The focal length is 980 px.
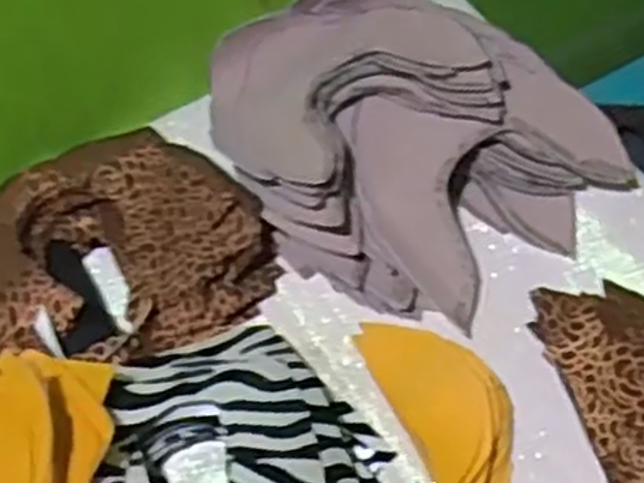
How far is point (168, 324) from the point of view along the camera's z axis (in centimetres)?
61.1

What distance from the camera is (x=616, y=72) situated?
2.974 feet

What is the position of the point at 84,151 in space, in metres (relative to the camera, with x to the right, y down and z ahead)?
(-0.157, -0.060, 0.676)

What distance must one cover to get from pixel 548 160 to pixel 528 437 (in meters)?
0.179

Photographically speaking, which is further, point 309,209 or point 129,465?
point 309,209

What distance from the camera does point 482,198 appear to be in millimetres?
636

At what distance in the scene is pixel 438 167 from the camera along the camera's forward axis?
2.028 feet

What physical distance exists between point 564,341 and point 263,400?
6.92 inches

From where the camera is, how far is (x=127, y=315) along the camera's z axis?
61.9 centimetres

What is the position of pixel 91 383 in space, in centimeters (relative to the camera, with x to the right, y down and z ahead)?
(-12.6, 7.9, 55.7)

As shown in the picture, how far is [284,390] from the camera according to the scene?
54.1 centimetres

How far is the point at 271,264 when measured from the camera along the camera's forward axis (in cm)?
62.8

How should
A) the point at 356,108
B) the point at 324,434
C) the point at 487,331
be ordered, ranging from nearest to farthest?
1. the point at 324,434
2. the point at 487,331
3. the point at 356,108

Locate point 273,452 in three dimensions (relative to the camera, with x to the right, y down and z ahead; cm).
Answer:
(-2.5, 10.9, 51.1)

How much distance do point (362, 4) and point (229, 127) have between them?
0.482 ft

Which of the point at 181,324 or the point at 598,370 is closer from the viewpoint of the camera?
the point at 598,370

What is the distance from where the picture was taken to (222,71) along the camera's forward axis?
71.2cm

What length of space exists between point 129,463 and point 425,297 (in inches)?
7.71

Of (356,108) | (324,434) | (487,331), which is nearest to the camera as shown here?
(324,434)

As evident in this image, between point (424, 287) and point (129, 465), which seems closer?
point (129, 465)

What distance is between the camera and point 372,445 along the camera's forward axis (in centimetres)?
54.8

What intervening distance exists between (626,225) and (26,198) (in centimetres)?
38.4

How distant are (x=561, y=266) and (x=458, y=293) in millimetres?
67
